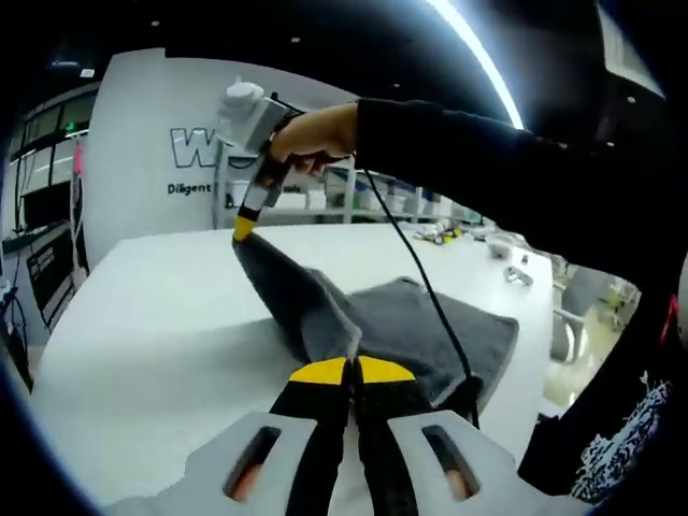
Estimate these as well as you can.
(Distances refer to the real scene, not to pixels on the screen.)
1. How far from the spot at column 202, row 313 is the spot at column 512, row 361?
0.53 m
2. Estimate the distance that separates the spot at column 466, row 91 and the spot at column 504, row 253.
2.95 m
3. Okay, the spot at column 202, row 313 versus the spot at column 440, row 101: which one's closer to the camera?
the spot at column 202, row 313
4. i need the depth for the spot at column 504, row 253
0.99 m
